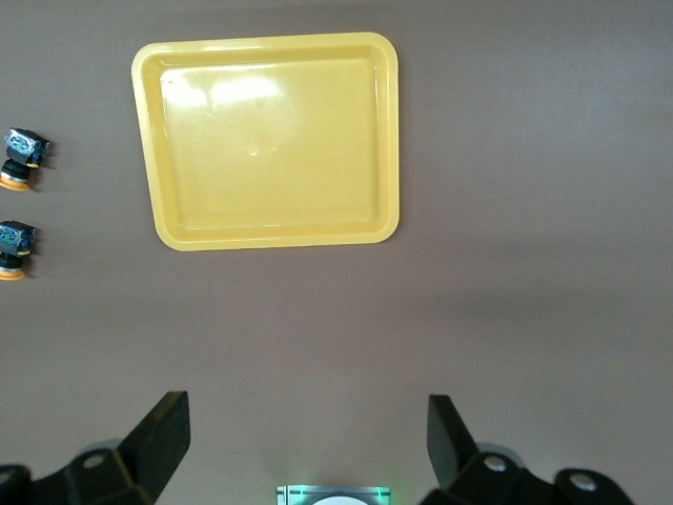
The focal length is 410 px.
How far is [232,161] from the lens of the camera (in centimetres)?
56.2

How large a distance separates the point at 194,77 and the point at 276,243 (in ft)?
0.80

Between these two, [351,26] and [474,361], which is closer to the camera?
[351,26]

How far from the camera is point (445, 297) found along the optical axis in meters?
0.61

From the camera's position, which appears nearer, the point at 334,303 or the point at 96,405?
the point at 334,303

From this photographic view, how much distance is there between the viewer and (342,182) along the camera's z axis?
0.57 metres

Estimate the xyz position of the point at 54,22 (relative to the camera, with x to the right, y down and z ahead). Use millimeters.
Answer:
(-366, -298, 519)

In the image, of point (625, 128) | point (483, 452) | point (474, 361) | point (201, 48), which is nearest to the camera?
point (483, 452)

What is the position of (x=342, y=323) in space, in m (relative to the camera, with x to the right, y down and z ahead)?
(0.005, 0.105, 0.620)

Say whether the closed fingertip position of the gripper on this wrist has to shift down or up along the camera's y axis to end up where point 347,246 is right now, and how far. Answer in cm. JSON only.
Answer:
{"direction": "up", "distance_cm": 7.0}

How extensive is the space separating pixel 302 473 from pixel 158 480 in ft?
2.11

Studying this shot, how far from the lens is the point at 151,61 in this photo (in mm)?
510

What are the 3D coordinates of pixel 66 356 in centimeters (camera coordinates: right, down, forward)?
(-43.2, 16.2, 63.9)

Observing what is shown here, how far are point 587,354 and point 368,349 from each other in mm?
342

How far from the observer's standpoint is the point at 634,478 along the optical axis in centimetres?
68.7

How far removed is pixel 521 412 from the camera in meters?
0.66

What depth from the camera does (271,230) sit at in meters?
0.58

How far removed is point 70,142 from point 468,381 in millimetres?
682

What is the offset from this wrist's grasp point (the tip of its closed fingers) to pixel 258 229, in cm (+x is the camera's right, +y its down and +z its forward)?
(-10.5, -9.4, 41.7)

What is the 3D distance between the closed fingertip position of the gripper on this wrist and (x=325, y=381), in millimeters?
503

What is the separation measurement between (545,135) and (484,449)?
506 mm

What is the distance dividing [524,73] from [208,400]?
0.67m

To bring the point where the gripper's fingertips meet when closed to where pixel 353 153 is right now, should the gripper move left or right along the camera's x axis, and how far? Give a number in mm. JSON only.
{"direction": "right", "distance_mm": 31}

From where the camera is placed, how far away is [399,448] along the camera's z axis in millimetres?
677

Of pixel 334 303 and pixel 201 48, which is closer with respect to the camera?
pixel 201 48

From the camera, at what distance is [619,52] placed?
0.52 m

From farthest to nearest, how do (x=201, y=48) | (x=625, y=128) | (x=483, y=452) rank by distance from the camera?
(x=625, y=128) → (x=201, y=48) → (x=483, y=452)
